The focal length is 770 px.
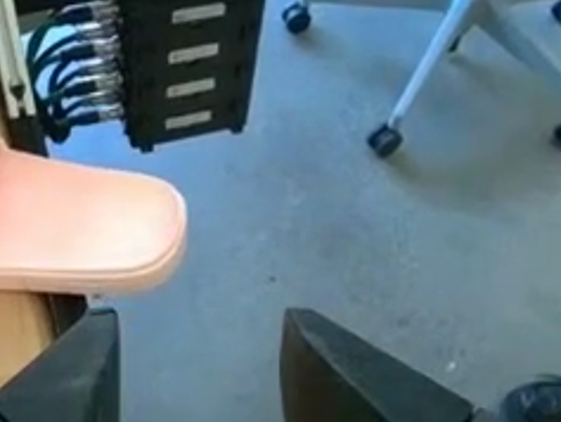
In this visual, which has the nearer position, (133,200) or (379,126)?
(133,200)

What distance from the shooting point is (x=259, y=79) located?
1.698 meters

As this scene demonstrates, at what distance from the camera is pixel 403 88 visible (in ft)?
5.680

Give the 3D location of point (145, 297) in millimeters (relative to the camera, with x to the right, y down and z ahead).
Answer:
(-242, 155, 1357)

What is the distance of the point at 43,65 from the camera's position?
24.71 inches

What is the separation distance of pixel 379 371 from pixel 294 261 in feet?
4.460

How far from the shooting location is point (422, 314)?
1.426 m

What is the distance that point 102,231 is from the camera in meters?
0.445

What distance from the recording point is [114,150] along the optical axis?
1.535 meters

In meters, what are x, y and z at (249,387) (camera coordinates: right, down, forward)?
(-0.055, 0.293, 1.290)

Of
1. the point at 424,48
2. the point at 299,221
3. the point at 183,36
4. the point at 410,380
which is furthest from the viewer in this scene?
the point at 424,48

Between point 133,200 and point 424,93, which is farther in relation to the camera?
point 424,93

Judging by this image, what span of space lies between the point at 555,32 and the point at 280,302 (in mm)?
975

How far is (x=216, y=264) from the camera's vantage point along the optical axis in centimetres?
141.8

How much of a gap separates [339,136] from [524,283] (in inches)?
17.49

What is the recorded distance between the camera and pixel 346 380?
8.6 centimetres

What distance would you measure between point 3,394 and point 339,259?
1398mm

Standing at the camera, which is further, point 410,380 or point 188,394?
point 188,394

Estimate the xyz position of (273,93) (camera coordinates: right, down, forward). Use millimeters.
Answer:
(-22, -251, 1679)

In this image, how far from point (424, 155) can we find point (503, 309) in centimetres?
35.1

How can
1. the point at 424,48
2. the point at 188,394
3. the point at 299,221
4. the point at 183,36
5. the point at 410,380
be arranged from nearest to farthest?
the point at 410,380, the point at 183,36, the point at 188,394, the point at 299,221, the point at 424,48

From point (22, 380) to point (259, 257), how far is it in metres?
1.366

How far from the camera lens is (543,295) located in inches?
58.56
